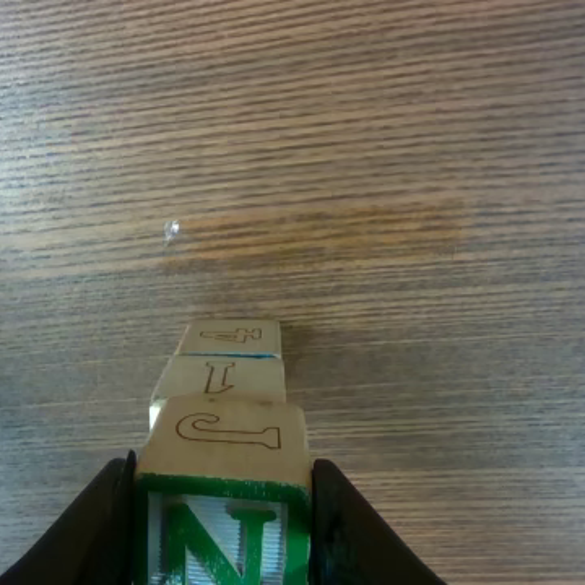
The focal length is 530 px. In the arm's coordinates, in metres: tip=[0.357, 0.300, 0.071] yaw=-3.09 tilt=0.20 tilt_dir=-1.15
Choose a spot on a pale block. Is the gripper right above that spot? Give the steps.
Pale block: pixel (239, 338)
Where the gripper would land: (221, 484)
Offset right in the image ≈ 0.000 m
Offset up in the image ≈ 0.006 m
Image right, in the arm's axes = (cos(yaw), sin(yaw)) = (cos(-3.09), sin(-3.09)) = (-0.999, -0.052)
Image up, in the arm's axes = (-sin(yaw), cos(yaw)) = (0.052, -0.999)
Move = offset right · image right + offset up · image up = 0.000 · (-0.999, -0.052) + 0.006 · (0.052, -0.999) = (0.000, -0.006) m
New position = tip + move = (0.357, 0.300) + (0.000, -0.006) = (0.357, 0.294) m
Length of the move = √(0.000² + (-0.006)²) = 0.006 m
Lined up (within 0.02 m)? 0.006 < 0.02, so yes
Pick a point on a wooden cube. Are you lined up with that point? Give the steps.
Wooden cube: pixel (225, 460)
Where the gripper would land: (221, 484)
Offset right in the image ≈ 0.001 m
Offset up in the image ≈ 0.006 m
Image right, in the arm's axes = (cos(yaw), sin(yaw)) = (cos(-3.09), sin(-3.09)) = (-0.999, -0.052)
Image up, in the arm's axes = (-sin(yaw), cos(yaw)) = (0.052, -0.999)
Move = offset right · image right + offset up · image up = 0.001 · (-0.999, -0.052) + 0.006 · (0.052, -0.999) = (-0.001, -0.006) m
New position = tip + move = (0.357, 0.300) + (-0.001, -0.006) = (0.356, 0.294) m
Length of the move = √((-0.001)² + (-0.006)²) = 0.006 m
Lined up (within 0.02 m)? 0.006 < 0.02, so yes
